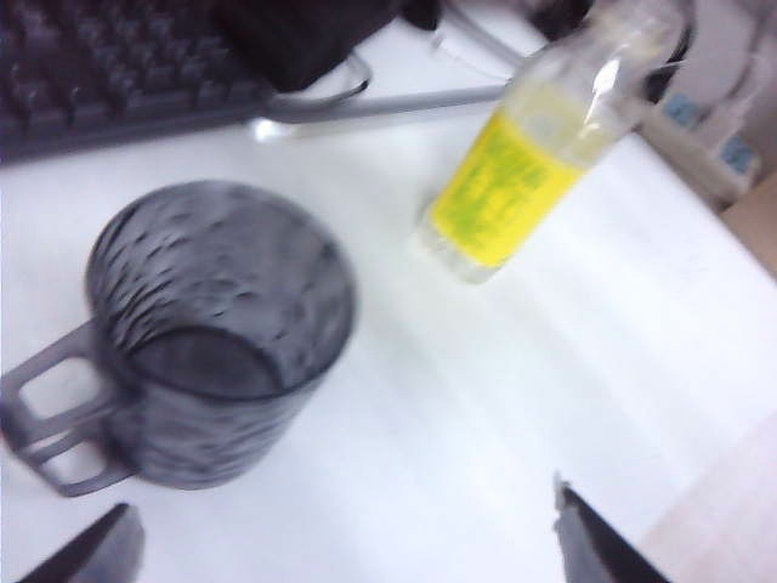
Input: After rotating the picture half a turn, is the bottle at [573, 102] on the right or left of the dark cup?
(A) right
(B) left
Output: B
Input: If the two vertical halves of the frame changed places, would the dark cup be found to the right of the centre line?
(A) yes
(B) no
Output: A
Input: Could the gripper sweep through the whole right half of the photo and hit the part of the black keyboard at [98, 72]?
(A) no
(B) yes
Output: A
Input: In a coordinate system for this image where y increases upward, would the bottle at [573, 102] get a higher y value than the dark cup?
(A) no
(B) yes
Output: B
